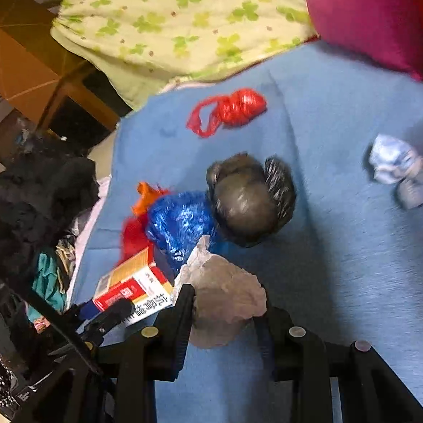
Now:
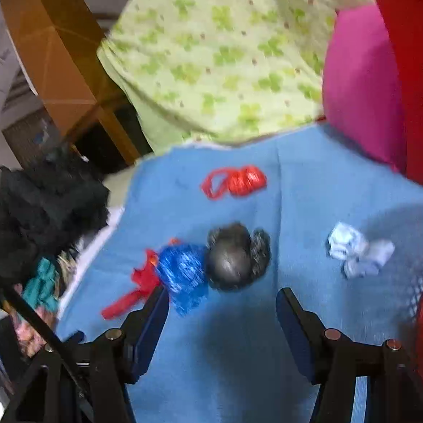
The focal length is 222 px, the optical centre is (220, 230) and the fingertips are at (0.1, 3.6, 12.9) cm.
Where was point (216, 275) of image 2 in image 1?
[231, 225]
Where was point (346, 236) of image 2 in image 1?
[393, 152]
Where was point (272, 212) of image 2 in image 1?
[282, 136]
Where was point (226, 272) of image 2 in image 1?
[243, 218]
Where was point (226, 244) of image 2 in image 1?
[233, 182]
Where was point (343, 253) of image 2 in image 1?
[392, 175]
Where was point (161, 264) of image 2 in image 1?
[155, 225]
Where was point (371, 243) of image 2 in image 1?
out of view
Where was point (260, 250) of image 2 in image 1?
[281, 183]
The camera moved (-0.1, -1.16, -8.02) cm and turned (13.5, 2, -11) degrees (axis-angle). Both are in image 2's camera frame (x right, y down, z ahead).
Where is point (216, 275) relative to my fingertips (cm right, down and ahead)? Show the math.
Match in image 1: (231, 225)
Lens distortion: small
Without the rotation = (231, 225) rotated by (-13.5, -2, 11) degrees = (219, 279)
Shift in y = 279 − 275 = 4 px, too small to triangulate
Depth ≈ 24.9 cm
Right of the camera ≈ -0.4 cm
Down from the camera ≈ 5.2 cm
Offset = (right, down, depth) − fingertips = (-0.4, 5.2, 24.9) − (0.1, 3.6, 12.9) = (-0.5, 1.6, 12.0) cm
Between the fingers? no
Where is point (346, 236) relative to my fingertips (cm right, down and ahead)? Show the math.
Match in image 1: (393, 152)
Lens distortion: too large to triangulate
Depth ≈ 22.5 cm
Right of the camera ≈ 14.5 cm
Down from the camera ≈ 0.7 cm
Offset = (right, down, depth) − fingertips = (14.5, 0.7, 22.5) − (0.1, 3.6, 12.9) = (14.4, -2.9, 9.6) cm
Between the fingers? no
